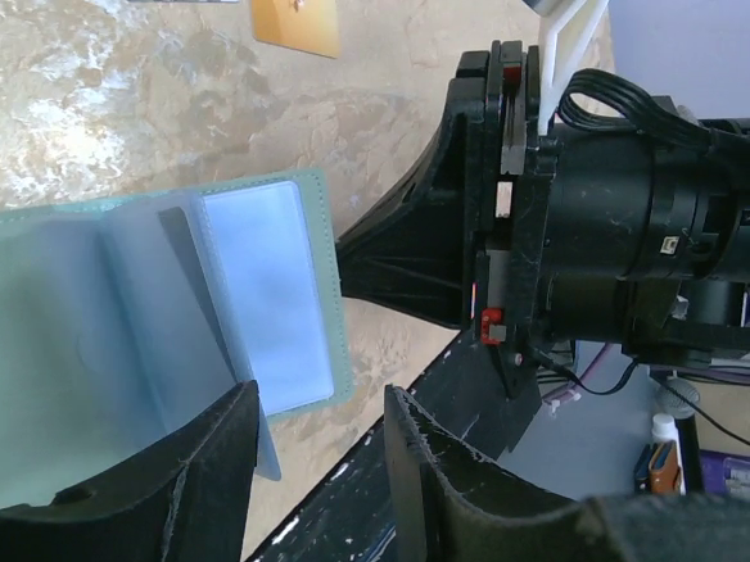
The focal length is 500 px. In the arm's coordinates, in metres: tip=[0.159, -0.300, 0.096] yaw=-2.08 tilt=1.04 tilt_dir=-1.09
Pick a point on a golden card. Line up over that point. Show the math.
Golden card: pixel (297, 25)
Spot straight below the gripper: (186, 364)
Gap right in the picture ≈ 0.055 m
Gap up in the picture ≈ 0.159 m
Picture right, in the arm's axes = (cos(yaw), sin(yaw)) = (cos(-2.08), sin(-2.08)) = (-0.487, -0.873)
Picture up, in the arm's axes = (-sin(yaw), cos(yaw)) = (0.873, -0.487)
Move = gap right × picture right + gap up × picture up = 0.055 × (-0.487, -0.873) + 0.159 × (0.873, -0.487) = (0.112, -0.125) m
New position = tip + move = (0.159, -0.300) + (0.112, -0.125) = (0.271, -0.425) m
Distance to move = √(0.112² + (-0.125)²) = 0.168 m
Lined up before the move (within 0.02 m)? 0.168 ≥ 0.02, so no
